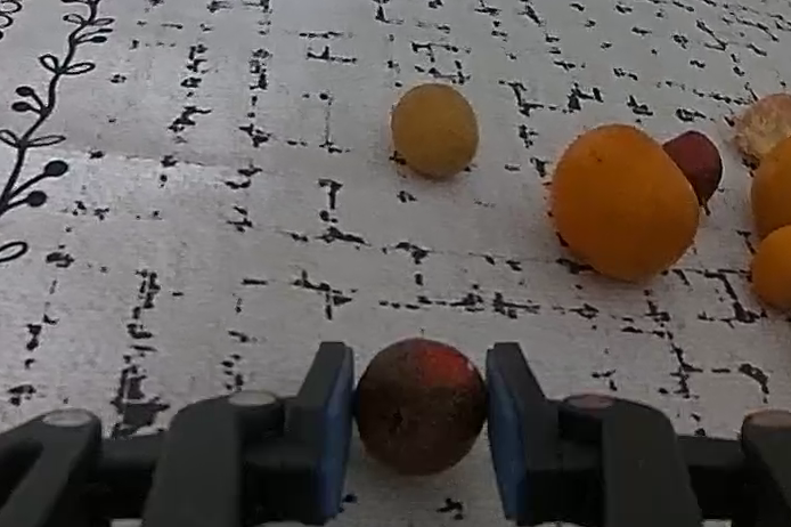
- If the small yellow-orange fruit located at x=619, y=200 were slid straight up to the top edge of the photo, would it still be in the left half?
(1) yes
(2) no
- 2
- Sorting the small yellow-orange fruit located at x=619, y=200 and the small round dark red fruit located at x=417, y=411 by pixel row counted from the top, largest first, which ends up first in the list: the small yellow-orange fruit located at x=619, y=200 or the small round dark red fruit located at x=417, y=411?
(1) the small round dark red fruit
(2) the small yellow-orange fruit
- 1
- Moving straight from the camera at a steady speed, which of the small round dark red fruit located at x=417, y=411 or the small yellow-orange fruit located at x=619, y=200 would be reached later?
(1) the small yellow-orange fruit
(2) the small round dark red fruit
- 1
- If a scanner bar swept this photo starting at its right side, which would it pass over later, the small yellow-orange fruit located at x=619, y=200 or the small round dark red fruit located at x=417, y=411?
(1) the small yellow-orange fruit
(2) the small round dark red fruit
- 2
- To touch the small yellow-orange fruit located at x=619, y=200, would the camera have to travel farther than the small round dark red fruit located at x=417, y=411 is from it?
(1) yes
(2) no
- 1
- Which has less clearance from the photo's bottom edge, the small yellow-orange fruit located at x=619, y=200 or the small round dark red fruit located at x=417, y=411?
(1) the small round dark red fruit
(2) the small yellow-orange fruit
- 1
